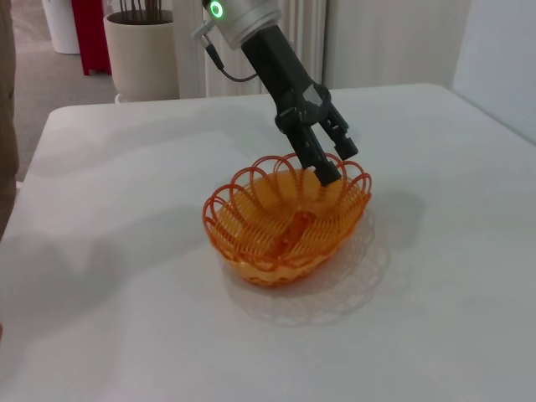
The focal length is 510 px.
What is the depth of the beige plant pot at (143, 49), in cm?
178.5
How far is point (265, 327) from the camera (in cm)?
35.6
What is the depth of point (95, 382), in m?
0.316
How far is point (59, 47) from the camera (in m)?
2.549
